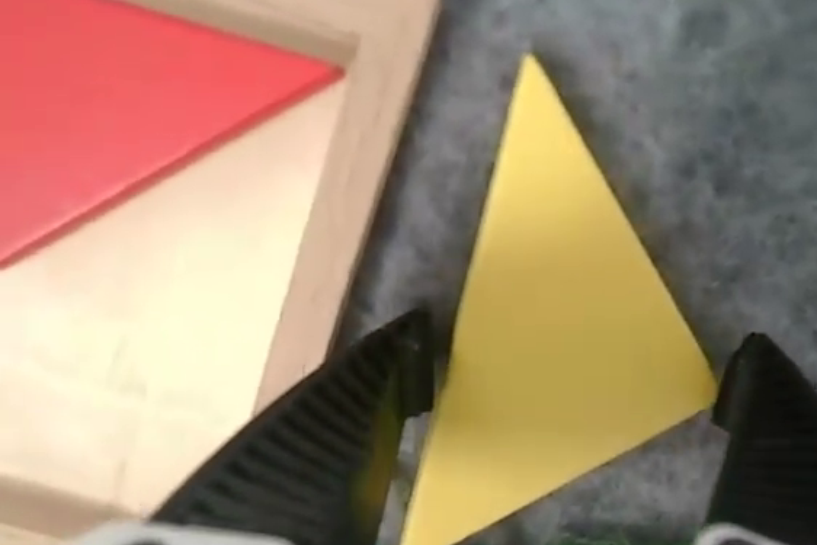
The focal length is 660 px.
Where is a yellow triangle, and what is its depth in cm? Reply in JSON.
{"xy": [579, 361], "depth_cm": 11.8}
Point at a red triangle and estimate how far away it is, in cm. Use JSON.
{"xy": [118, 89], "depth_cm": 10.6}
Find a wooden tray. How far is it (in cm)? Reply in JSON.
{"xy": [153, 327], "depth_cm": 12.2}
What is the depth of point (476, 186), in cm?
11.7
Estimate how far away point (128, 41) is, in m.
0.105
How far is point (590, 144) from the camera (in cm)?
11.4
